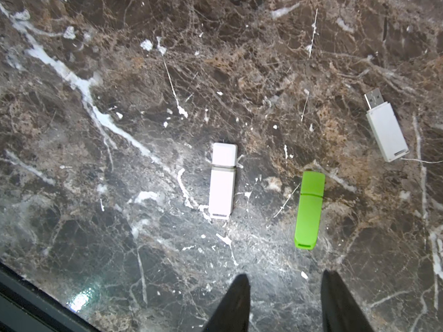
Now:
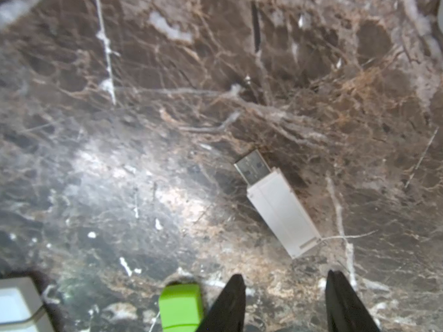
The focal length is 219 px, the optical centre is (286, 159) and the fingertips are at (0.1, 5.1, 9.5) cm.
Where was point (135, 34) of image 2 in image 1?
[328, 26]
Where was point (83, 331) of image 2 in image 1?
[247, 192]
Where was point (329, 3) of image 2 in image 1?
[423, 21]
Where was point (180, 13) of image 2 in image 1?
[350, 19]
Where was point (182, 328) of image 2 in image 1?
[313, 197]
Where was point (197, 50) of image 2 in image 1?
[355, 36]
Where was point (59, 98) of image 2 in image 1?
[286, 51]
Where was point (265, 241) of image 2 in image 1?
[369, 152]
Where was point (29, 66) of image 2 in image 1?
[279, 35]
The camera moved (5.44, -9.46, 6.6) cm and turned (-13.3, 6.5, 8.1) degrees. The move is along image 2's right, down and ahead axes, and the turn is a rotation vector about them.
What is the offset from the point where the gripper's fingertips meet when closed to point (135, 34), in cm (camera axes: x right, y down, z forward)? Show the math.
Match in image 1: (328, 26)
Lens distortion: small
Without the rotation = (328, 26) rotated by (13.3, -6.5, -8.1) degrees = (282, -58)
Shift in x = 282 − 135 = 147 px
Pixels from centre = 282 − 286 = -4 px
Depth = (focal length × move right − pixels from centre × move ahead) ÷ shift = (219 × 5.44 − (-4) × 6.6) ÷ 147 = (1191.36 − (-26.4)) ÷ 147 = 1217.76 ÷ 147 = 8.3 cm
Right of the camera ≈ -5.7 cm
Down from the camera ≈ -4.4 cm
From the fingertips = (right, down, depth) − fingertips = (-5.7, -4.4, 8.3) − (0.1, 5.1, 9.5) = (-5.8, -9.5, -1.2) cm
Between the fingers? no
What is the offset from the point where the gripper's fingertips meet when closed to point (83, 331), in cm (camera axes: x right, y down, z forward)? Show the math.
Match in image 1: (247, 192)
Lens distortion: small
Without the rotation = (247, 192) rotated by (13.3, -6.5, -8.1) degrees = (223, 148)
Shift in y = 148 − 331 = -183 px
Pixels from centre = 148 − 159 = -11 px
Depth = (focal length × move down − pixels from centre × move ahead) ÷ shift = (219 × (-9.46) − (-11) × 6.6) ÷ (-183) = (-2071.74 − (-72.6)) ÷ (-183) = -1999.14 ÷ (-183) = 10.9 cm
Right of the camera ≈ -10.2 cm
Down from the camera ≈ 8.0 cm
From the fingertips = (right, down, depth) − fingertips = (-10.2, 8.0, 10.9) − (0.1, 5.1, 9.5) = (-10.3, 2.9, 1.4) cm
Between the fingers? no
